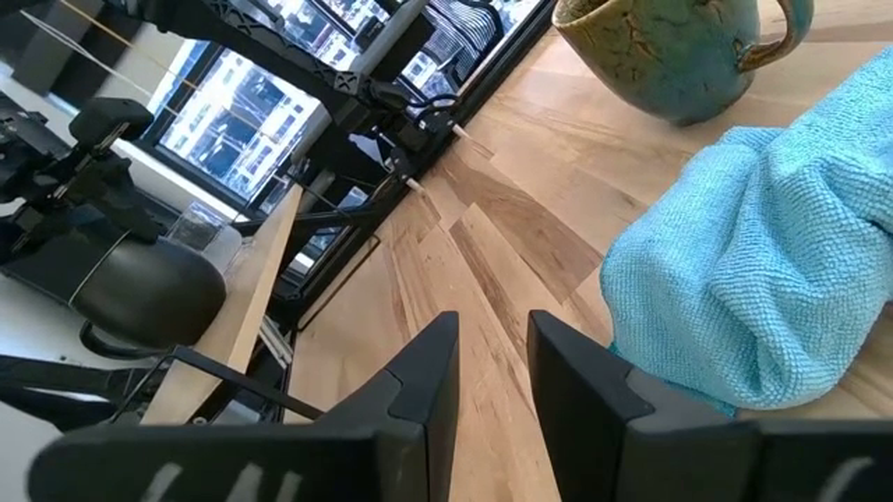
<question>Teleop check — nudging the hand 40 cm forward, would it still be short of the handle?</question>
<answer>No</answer>
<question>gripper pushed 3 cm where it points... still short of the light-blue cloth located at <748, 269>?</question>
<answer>Yes</answer>
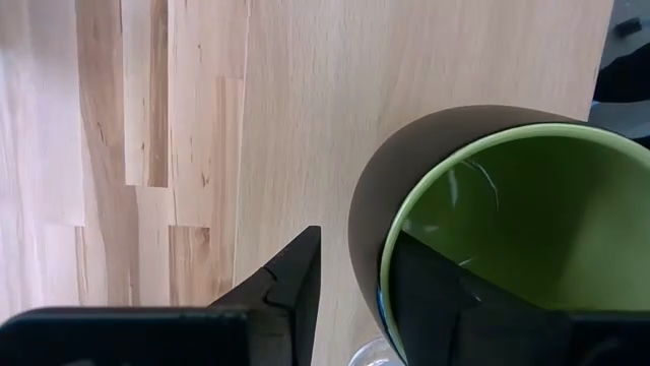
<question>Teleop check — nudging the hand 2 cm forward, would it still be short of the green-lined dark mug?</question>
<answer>Yes</answer>
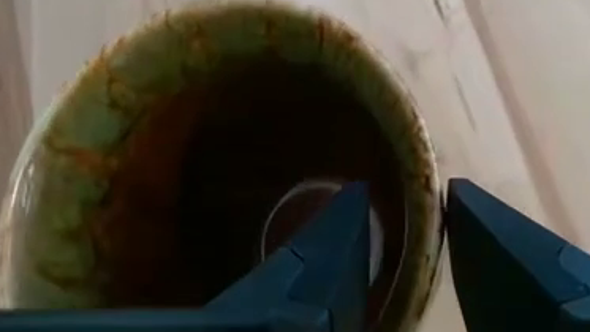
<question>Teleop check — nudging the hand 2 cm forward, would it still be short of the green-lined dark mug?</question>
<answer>Yes</answer>
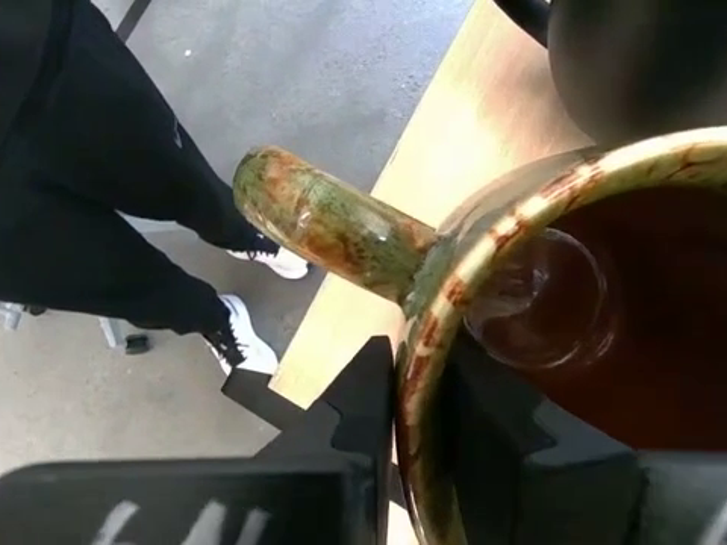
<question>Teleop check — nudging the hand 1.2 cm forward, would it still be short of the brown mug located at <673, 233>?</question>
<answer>Yes</answer>
